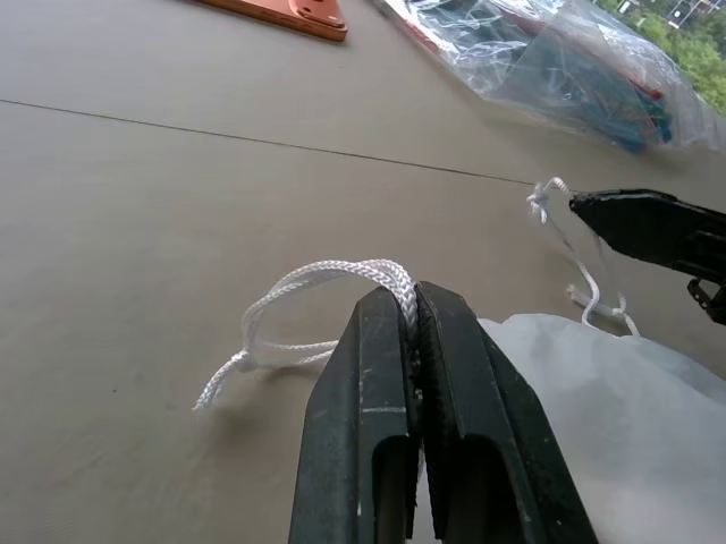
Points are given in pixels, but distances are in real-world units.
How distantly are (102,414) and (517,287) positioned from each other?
0.188 metres

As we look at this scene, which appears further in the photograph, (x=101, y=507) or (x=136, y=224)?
(x=136, y=224)

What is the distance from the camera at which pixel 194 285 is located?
0.158 meters

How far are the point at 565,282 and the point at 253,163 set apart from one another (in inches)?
7.02

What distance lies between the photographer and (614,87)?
39.3cm

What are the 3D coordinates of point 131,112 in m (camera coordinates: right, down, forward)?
(-0.107, -0.075, 0.205)

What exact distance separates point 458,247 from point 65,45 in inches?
8.71

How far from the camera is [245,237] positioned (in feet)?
0.596

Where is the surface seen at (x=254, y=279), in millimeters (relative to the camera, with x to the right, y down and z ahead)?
(-41, 2, 169)

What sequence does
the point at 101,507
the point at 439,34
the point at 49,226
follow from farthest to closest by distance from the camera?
the point at 439,34 > the point at 49,226 > the point at 101,507

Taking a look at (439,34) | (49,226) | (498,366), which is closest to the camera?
(498,366)

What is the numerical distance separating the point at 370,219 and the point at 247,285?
7.7 centimetres

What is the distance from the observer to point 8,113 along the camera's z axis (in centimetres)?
17.7

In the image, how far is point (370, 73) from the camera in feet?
1.075

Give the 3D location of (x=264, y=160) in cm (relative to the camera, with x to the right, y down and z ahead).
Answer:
(-4.8, -5.6, 21.8)

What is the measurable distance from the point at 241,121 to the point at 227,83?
0.118ft

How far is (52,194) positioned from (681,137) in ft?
1.647

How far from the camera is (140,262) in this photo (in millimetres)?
156

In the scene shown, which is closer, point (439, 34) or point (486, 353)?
point (486, 353)

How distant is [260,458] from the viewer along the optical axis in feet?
0.424

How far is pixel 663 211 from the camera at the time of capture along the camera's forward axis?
18.8 cm

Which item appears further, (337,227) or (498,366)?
(337,227)

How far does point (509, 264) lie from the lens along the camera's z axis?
24.1 cm
